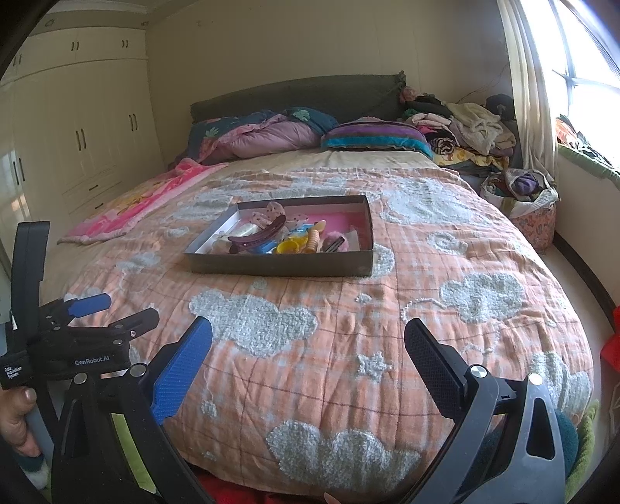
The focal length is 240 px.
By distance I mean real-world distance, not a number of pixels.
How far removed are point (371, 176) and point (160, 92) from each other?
2980 mm

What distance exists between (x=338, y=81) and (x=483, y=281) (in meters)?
2.213

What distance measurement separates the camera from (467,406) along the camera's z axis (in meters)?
0.051

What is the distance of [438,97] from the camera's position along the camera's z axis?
5.430ft

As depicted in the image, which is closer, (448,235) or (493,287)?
(493,287)

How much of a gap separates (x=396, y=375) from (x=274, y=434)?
0.130 m

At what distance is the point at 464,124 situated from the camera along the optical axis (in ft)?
4.193

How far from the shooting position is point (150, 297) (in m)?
0.330

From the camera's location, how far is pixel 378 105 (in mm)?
1749

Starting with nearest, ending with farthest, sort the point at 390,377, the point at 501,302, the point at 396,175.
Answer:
1. the point at 390,377
2. the point at 501,302
3. the point at 396,175

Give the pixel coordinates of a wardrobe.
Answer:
(78, 128)

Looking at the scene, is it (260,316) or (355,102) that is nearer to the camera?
(260,316)

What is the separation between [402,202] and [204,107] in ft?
8.106

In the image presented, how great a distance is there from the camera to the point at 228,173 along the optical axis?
3.657 ft

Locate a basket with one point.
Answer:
(531,217)

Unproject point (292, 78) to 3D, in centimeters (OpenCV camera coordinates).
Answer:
(-15.8, -175.7, 189.8)

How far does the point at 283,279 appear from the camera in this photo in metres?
0.344

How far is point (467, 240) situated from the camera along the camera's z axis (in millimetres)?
358

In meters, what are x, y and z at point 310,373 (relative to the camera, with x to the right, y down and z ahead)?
(0.003, 0.119, 0.217)
